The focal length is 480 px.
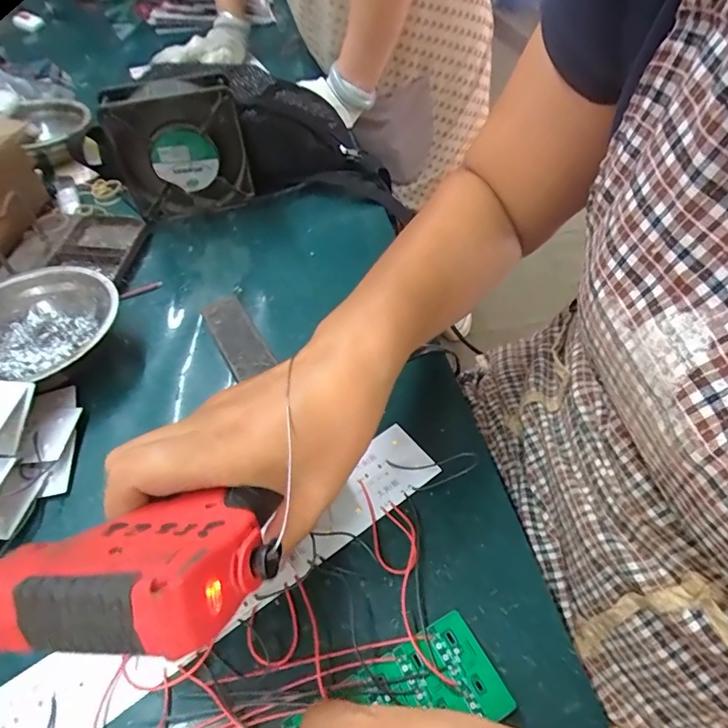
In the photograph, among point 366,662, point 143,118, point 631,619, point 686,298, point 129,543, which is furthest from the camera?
point 143,118

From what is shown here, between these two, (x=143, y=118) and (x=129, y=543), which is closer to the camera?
(x=129, y=543)

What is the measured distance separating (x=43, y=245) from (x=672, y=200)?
0.478 metres

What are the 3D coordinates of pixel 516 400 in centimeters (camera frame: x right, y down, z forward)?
(12.7, 3.1, 40.0)

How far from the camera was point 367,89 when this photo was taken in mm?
629

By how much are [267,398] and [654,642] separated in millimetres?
249

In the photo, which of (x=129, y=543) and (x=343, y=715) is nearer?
(x=129, y=543)

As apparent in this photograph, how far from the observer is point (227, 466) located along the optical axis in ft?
0.654

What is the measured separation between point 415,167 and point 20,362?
2.147 feet

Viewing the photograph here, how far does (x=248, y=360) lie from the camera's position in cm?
35.0

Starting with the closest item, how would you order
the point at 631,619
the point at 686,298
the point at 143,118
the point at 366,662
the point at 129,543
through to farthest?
the point at 129,543 → the point at 686,298 → the point at 366,662 → the point at 631,619 → the point at 143,118

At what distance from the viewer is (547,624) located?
0.254 meters

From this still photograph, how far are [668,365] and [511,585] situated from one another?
0.151 meters

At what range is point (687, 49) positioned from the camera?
0.610 feet

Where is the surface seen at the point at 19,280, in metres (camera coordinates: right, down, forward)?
(-0.276, -0.067, 0.383)

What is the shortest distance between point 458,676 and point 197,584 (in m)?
0.153

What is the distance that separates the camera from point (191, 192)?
483 millimetres

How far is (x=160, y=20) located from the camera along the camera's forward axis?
872 millimetres

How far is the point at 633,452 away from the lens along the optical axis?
0.850 ft

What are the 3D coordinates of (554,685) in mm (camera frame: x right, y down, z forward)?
(94, 158, 234)

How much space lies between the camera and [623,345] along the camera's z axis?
0.213 metres

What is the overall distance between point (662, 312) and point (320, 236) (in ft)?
1.165

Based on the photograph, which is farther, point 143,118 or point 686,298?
point 143,118
